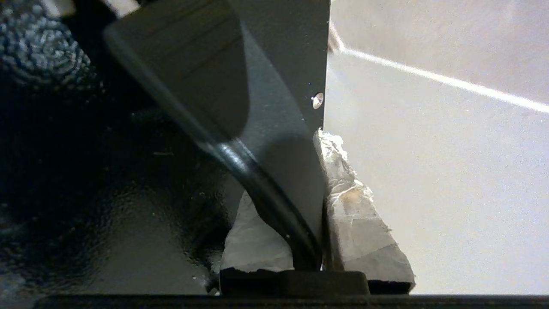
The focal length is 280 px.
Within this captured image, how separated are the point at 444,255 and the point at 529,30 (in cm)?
25.8

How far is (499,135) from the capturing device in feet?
1.170

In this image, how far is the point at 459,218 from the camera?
0.350 meters

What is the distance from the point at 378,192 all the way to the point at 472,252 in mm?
134

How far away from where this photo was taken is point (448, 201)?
36.3cm

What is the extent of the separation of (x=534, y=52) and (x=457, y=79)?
107 millimetres

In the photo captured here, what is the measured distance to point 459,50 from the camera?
0.331 m

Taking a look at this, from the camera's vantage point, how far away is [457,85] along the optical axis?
1.294 feet

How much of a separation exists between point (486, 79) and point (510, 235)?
7.59 inches

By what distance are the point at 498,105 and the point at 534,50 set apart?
4.25 inches

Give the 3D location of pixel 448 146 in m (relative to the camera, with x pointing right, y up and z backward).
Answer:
(0.242, 0.014, -0.387)

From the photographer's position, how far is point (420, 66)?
1.327 ft

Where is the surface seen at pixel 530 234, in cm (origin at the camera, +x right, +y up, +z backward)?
(28.6, -8.7, -31.0)

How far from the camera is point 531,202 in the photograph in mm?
319

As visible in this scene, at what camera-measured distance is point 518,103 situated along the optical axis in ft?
1.164

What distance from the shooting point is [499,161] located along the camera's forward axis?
0.348m

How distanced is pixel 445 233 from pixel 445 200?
0.042 meters

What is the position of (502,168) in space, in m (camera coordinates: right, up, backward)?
(0.284, -0.014, -0.345)
